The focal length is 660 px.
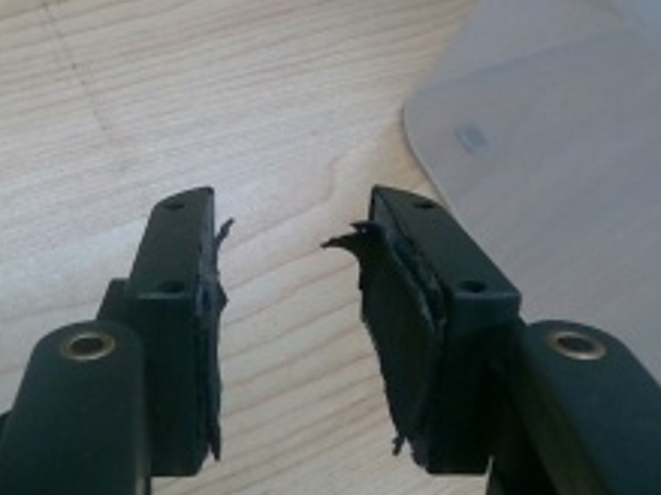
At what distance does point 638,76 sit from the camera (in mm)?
166

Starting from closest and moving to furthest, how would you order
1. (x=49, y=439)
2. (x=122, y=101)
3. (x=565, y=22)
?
(x=49, y=439)
(x=565, y=22)
(x=122, y=101)

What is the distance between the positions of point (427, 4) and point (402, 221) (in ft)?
0.68

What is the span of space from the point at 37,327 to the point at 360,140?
0.13 meters

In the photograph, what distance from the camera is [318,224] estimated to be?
215mm

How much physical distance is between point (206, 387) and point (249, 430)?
99 mm

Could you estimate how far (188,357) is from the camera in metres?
0.08

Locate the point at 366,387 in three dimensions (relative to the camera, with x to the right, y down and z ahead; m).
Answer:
(0.010, 0.042, 0.196)

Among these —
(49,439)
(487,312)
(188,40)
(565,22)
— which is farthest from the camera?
(188,40)

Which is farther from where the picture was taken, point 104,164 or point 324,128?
point 324,128

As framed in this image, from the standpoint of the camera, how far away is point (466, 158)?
0.22m

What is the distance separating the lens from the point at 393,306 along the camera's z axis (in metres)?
0.10

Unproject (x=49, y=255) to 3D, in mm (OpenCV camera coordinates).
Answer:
(-80, 2, 178)

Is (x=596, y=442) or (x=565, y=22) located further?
(x=565, y=22)

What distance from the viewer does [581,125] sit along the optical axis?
0.611ft

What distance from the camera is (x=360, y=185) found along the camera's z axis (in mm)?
228

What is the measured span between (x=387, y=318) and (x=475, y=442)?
0.071ft

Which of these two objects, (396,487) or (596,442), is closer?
(596,442)

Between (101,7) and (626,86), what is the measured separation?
0.17 meters

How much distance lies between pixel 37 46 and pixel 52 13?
0.052ft

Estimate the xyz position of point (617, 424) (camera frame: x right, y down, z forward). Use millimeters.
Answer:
(27, 17, 66)

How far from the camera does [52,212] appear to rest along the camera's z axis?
0.602ft

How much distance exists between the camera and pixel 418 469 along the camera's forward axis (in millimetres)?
191
